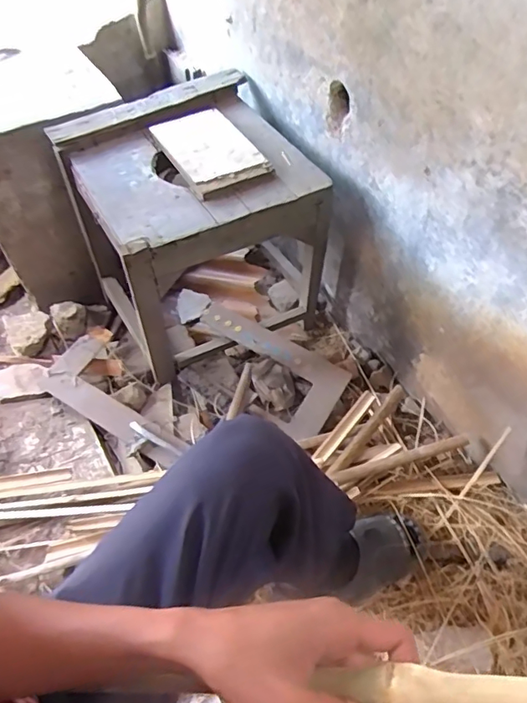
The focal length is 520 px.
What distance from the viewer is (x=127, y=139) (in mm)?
1050

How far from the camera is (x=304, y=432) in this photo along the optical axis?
42.48 inches

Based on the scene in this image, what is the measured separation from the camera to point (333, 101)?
0.949 meters

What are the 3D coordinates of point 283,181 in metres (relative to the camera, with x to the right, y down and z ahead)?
(0.039, -0.323, 0.982)

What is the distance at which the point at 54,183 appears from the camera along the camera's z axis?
3.652 ft

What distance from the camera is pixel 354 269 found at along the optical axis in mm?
1132

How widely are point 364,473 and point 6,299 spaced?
3.279ft

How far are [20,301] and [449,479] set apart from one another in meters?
1.124

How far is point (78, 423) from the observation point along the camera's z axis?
3.710 feet

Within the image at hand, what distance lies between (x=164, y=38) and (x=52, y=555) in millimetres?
1352

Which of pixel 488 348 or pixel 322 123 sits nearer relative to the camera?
pixel 488 348

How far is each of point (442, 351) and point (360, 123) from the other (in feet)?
1.460

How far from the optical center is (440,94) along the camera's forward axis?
747 millimetres

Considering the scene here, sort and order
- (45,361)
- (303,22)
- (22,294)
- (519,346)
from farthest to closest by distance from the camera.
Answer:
(22,294), (45,361), (303,22), (519,346)

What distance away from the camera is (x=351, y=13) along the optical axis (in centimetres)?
82.5

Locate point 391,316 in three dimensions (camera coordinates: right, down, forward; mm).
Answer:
(272, -74, 1099)

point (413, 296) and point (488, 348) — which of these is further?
point (413, 296)

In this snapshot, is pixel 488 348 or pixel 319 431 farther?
pixel 319 431

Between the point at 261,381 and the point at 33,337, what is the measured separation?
55.4 cm

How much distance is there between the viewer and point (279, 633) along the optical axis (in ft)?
1.055

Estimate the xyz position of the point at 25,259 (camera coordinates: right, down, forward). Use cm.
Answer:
(-61.9, -23.8, 134.6)

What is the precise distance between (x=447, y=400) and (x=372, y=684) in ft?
2.657

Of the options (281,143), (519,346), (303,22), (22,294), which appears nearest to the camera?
(519,346)
